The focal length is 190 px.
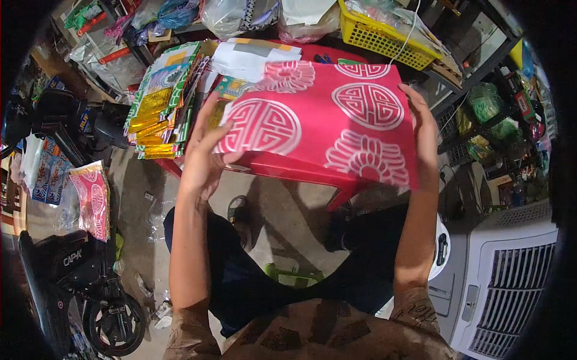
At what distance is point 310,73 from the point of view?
33.6 cm

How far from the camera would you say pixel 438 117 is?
0.87 m

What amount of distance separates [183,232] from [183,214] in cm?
2.8

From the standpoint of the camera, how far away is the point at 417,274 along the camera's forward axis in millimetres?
257

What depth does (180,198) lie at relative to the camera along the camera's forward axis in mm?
247

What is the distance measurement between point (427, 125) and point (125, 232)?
1.29 m

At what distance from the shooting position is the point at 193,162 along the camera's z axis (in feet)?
0.78

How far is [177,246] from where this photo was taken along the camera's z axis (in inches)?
9.85

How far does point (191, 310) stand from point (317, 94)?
447 millimetres

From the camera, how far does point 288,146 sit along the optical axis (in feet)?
0.75

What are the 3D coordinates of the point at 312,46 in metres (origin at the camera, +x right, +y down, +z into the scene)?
(0.090, -0.402, 0.442)

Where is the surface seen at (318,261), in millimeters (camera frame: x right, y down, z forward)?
(165, 366, 773)

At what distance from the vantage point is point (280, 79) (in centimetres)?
33.2

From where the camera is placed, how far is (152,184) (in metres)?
0.80

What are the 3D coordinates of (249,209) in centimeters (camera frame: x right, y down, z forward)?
(-14.4, 12.6, 79.8)
